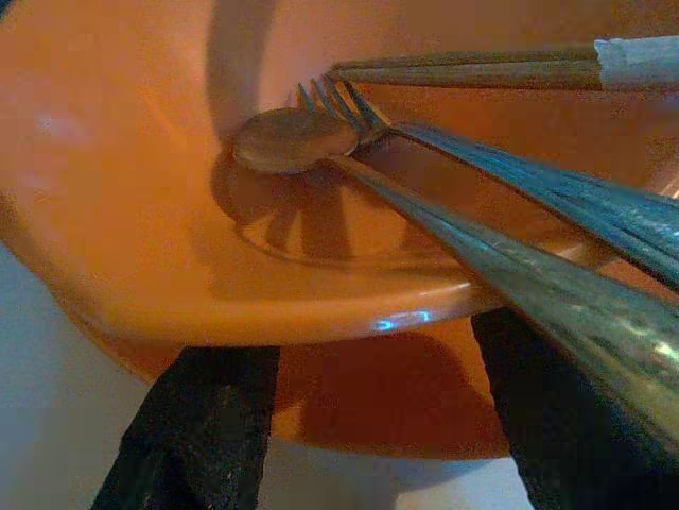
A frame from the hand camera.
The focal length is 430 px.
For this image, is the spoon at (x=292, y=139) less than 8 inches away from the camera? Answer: Yes
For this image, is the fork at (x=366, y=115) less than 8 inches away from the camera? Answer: Yes
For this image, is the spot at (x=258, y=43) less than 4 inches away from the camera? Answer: No
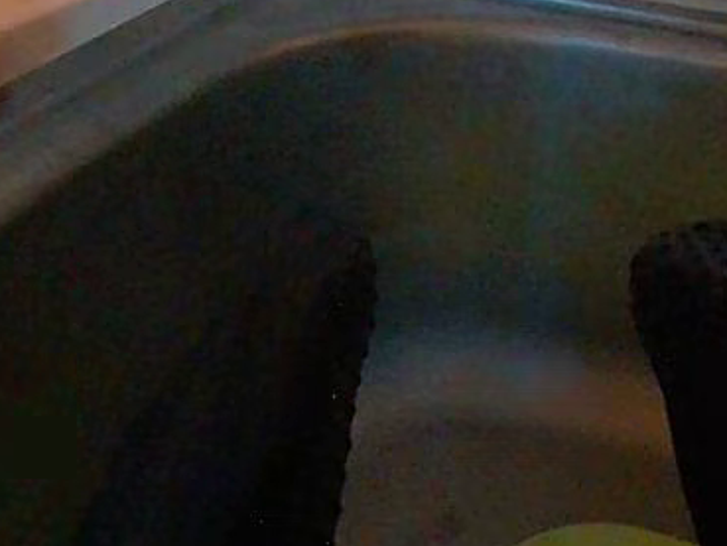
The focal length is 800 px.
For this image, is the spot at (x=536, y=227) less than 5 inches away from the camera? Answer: No
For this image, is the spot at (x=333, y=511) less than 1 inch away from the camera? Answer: No
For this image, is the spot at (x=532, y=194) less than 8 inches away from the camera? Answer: No
